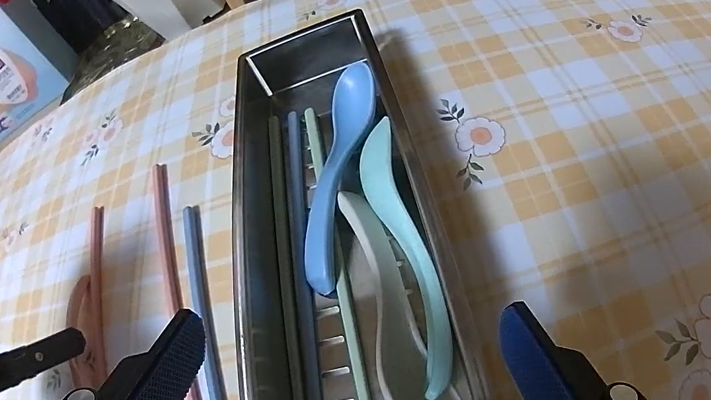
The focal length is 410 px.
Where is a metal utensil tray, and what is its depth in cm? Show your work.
Pixel: (249, 270)
Edge pixels: (233, 305), (446, 242)
Span in the image = √((446 - 233)² + (305 - 242)²) = 222 px
Physical span ≈ 9.6 cm
Depth = focal length × physical span / span in the image = 410 × 9.6 / 222 = 17.7 cm
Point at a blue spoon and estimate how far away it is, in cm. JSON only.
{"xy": [338, 164], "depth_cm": 22.4}
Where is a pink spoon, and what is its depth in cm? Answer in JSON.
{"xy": [80, 297], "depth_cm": 26.3}
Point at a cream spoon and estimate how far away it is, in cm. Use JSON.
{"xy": [401, 350], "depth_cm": 16.4}
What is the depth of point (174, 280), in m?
0.242
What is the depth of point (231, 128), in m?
0.303
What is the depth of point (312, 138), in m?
0.259
